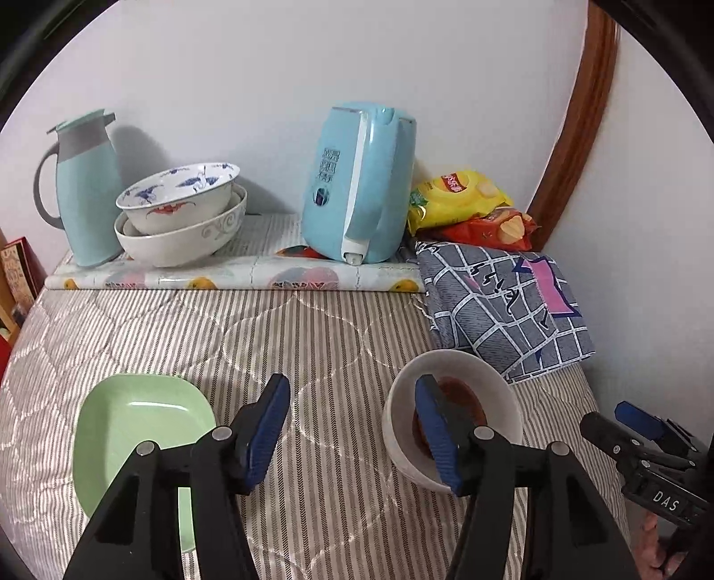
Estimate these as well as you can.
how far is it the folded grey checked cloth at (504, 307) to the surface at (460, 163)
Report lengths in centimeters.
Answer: Around 28.6 cm
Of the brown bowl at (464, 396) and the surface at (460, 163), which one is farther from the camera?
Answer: The surface at (460, 163)
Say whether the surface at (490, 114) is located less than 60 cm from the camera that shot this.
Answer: Yes
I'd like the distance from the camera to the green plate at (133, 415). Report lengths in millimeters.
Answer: Around 169 mm
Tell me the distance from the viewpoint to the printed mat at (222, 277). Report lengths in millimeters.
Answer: Around 288 mm
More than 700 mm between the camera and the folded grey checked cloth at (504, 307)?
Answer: No
